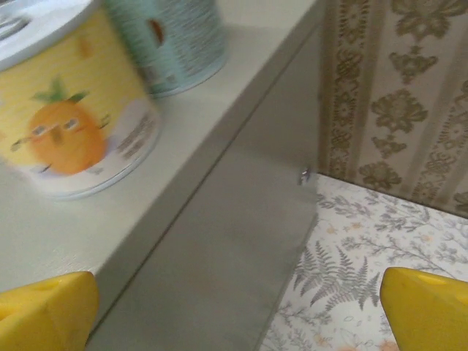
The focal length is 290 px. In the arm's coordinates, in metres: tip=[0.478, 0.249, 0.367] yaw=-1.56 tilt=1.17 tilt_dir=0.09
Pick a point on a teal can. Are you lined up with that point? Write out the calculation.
Teal can: at (175, 40)
Going straight down, the gripper lands: below the picture
Error right in the picture: about -0.024 m
Error up in the picture: about 0.114 m
Picture right, in the arm's axes = (cos(yaw), sin(yaw)) = (cos(-1.56), sin(-1.56)) = (0.011, -1.000)
Picture up, in the arm's axes = (-sin(yaw), cos(yaw)) = (1.000, 0.011)
Move = error right * picture right + error up * picture up = -0.024 * (0.011, -1.000) + 0.114 * (1.000, 0.011) = (0.114, 0.025) m
Target = tip + move = (0.478, 0.249) + (0.114, 0.025) = (0.592, 0.274) m
Length of the move = sqrt(0.114^2 + 0.025^2) = 0.117 m
Lined up (within 0.02 m)? 0.117 >= 0.02, so no
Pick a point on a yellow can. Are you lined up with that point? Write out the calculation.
Yellow can: at (69, 110)
Going straight down, the gripper lands: below the picture
Error right in the picture: about -0.055 m
Error up in the picture: about 0.054 m
Picture right, in the arm's axes = (cos(yaw), sin(yaw)) = (cos(-1.56), sin(-1.56)) = (0.011, -1.000)
Picture up, in the arm's axes = (-sin(yaw), cos(yaw)) = (1.000, 0.011)
Move = error right * picture right + error up * picture up = -0.055 * (0.011, -1.000) + 0.054 * (1.000, 0.011) = (0.053, 0.056) m
Target = tip + move = (0.478, 0.249) + (0.053, 0.056) = (0.531, 0.305) m
Length of the move = sqrt(0.053^2 + 0.056^2) = 0.077 m
Lined up (within 0.02 m)? 0.077 >= 0.02, so no
